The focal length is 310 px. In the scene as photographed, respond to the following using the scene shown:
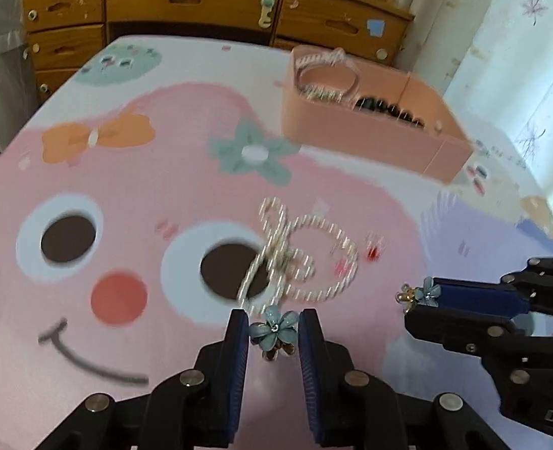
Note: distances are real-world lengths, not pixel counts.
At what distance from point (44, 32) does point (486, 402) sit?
4.151 ft

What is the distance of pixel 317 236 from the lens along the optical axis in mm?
207

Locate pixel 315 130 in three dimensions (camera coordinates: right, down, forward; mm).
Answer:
(33, -78, 249)

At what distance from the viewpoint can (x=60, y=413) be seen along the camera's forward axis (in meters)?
0.108

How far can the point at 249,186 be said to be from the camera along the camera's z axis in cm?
22.2

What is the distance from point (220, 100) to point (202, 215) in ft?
0.471

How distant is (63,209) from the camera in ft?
0.587

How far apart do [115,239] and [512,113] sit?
0.629 m

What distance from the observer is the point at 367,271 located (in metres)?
0.198

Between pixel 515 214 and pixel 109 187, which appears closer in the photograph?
pixel 109 187

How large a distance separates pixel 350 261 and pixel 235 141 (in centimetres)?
13.4

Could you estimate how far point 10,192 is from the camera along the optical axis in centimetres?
17.7

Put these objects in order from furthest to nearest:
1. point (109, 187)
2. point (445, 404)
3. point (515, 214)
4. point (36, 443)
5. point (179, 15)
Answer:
point (179, 15) > point (515, 214) > point (109, 187) > point (36, 443) > point (445, 404)

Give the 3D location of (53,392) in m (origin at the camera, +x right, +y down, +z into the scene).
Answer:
(-0.116, 0.085, 0.113)

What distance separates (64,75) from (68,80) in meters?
0.782

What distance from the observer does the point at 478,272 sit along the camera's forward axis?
220 millimetres

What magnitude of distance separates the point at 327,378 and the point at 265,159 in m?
0.192

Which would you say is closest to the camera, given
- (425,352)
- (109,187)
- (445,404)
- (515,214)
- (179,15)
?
(445,404)

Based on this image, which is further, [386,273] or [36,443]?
[386,273]

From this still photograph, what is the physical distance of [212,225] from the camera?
196mm

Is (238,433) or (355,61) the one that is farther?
(355,61)

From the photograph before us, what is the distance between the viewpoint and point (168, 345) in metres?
0.145

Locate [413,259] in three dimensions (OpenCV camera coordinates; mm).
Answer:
(101, 24, 212)
